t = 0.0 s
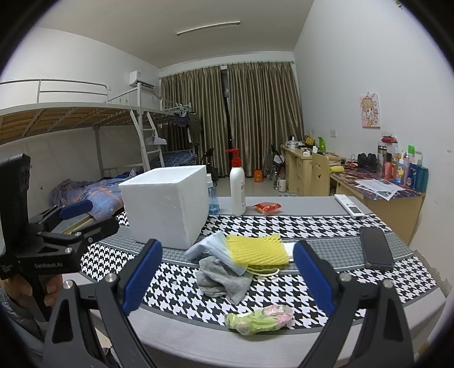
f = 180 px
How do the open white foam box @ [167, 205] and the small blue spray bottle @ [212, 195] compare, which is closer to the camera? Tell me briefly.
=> The open white foam box is in front.
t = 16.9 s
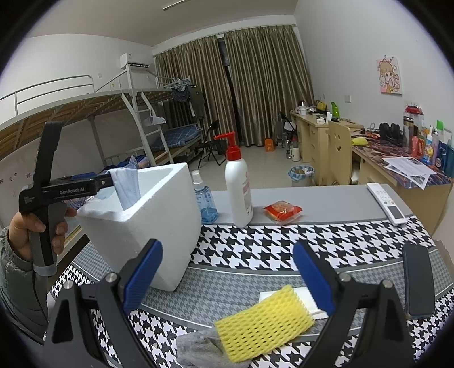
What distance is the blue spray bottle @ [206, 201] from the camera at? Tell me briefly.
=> That's 0.390 m.
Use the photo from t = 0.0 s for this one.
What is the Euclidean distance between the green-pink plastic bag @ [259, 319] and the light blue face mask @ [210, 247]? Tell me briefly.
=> Around 0.143 m, point to point.
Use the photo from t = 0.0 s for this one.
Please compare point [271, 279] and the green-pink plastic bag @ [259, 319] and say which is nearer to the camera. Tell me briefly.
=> Going with the green-pink plastic bag @ [259, 319].
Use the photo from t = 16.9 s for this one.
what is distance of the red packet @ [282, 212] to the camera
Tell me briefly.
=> I'd say 0.356 m.
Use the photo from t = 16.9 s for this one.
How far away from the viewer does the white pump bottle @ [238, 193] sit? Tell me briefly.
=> 0.333 m.
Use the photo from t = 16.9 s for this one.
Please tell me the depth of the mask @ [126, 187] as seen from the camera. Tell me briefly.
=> I'd estimate 0.216 m.
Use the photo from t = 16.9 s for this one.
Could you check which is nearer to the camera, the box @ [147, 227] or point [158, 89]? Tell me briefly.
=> Closer: the box @ [147, 227]
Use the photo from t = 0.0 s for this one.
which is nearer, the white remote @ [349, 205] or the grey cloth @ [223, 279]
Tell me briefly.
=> Looks like the grey cloth.
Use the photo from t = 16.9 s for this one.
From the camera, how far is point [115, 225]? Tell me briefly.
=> It's about 0.180 m away.
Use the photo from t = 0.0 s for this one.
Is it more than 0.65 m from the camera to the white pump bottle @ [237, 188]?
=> No
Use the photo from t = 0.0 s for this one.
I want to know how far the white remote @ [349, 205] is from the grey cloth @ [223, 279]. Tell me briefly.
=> It's about 0.481 m.
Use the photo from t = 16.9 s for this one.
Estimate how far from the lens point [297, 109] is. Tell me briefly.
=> 2.546 m, roughly.
